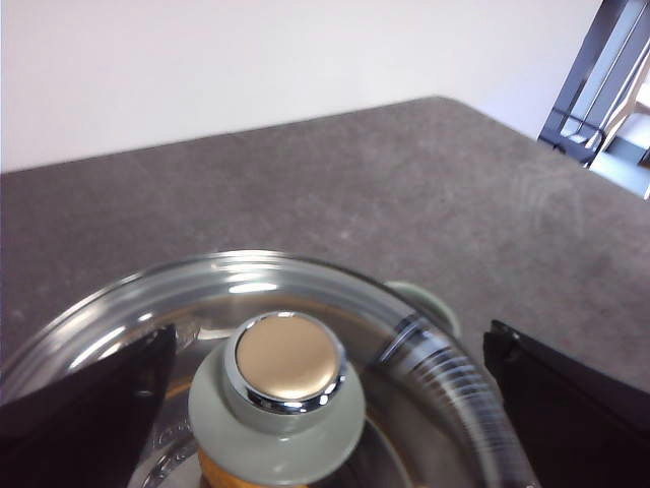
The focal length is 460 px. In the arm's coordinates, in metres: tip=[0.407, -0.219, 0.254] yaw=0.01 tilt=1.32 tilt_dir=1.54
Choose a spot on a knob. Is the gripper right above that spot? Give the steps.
Knob: pixel (277, 399)
Going straight down, the gripper lands at: (304, 463)
Gap right in the picture ≈ -0.013 m
Gap up in the picture ≈ 0.011 m
Picture right, in the arm's axes = (cos(yaw), sin(yaw)) = (cos(0.01), sin(0.01)) = (1.000, 0.010)
Picture up, in the arm's axes = (-sin(yaw), cos(yaw)) = (-0.010, 1.000)
Move = gap right × picture right + gap up × picture up = -0.013 × (1.000, 0.010) + 0.011 × (-0.010, 1.000) = (-0.013, 0.011) m
Target = tip + move = (0.407, -0.219) + (-0.013, 0.011) = (0.394, -0.208) m
Length of the move = √((-0.013)² + 0.011²) = 0.017 m
Lined up (within 0.02 m)? 0.017 < 0.02, so yes
